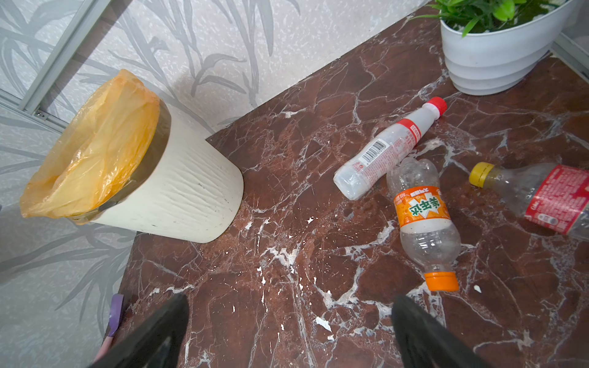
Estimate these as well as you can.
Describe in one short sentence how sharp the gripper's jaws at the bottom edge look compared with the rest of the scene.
The dark jaws at the bottom are blurry, while the rest of the scene is fairly sharp.
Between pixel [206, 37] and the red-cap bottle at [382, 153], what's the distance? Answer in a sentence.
I'd say 50.7 cm.
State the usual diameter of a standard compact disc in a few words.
12 centimetres
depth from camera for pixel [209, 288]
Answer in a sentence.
It's about 46.6 cm away.
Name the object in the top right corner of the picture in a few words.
A potted green plant
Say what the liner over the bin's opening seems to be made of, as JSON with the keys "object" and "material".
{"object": "bin liner", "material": "thin plastic"}
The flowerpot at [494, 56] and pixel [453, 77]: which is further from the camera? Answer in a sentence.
That would be pixel [453, 77].
